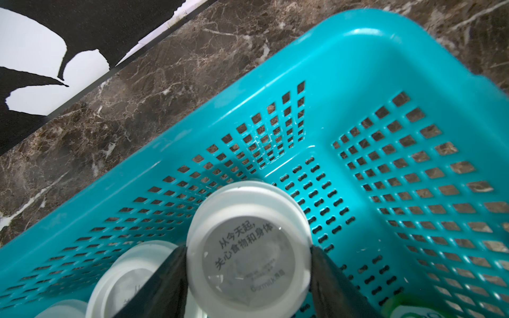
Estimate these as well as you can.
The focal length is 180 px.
where's the turquoise basket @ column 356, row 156 from the tool tip, lateral vertical and depth
Write numbers in words.
Eighty-six millimetres right / twenty-two millimetres up / sixty-five millimetres forward.
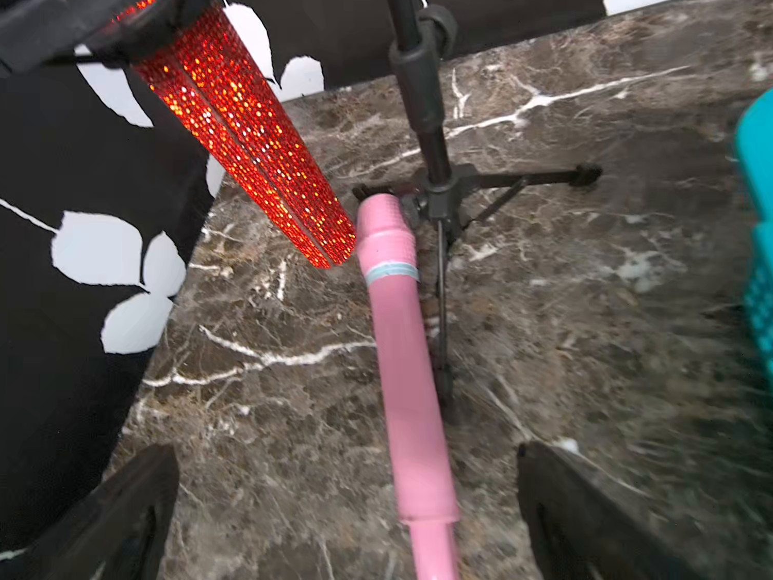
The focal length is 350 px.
where's the black tripod stand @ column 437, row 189 from the tool tip, lateral vertical and depth
Write numbers in words.
Fifty-four millimetres right / thirty-one millimetres up / one hundred thirty-seven millimetres forward.
